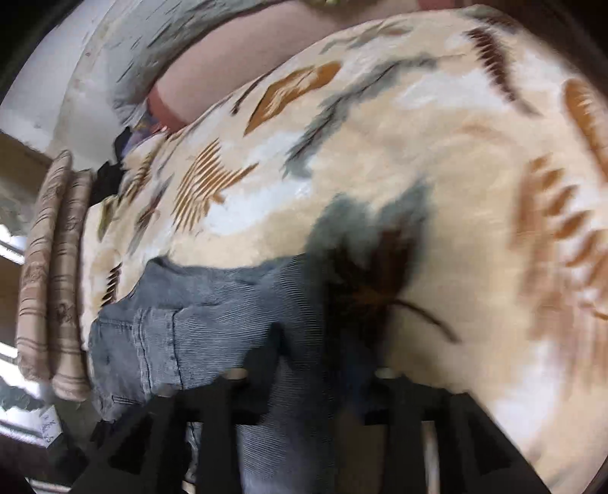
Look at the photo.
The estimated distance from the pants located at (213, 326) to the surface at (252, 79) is 49 cm.
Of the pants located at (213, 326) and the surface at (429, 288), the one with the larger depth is the pants located at (213, 326).
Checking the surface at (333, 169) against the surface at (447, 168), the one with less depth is the surface at (447, 168).
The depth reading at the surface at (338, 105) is 18 cm.
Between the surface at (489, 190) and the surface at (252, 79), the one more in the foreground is the surface at (489, 190).
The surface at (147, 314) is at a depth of 18 cm.
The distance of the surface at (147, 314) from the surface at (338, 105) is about 26 cm.
